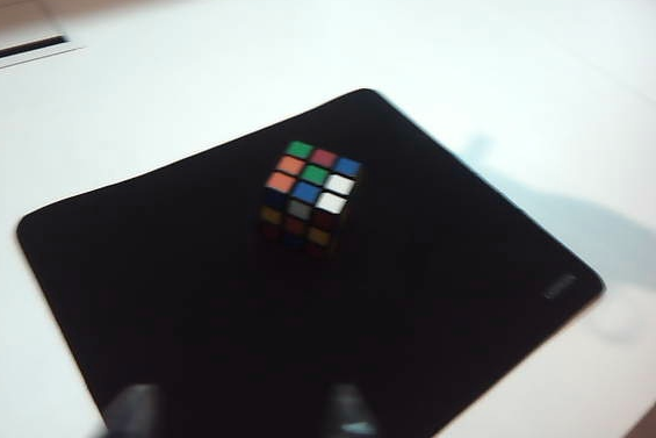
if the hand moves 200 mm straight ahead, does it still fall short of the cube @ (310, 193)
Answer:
Yes
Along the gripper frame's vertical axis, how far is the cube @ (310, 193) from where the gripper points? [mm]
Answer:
down by 96
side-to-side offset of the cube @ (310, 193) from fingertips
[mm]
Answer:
right by 18
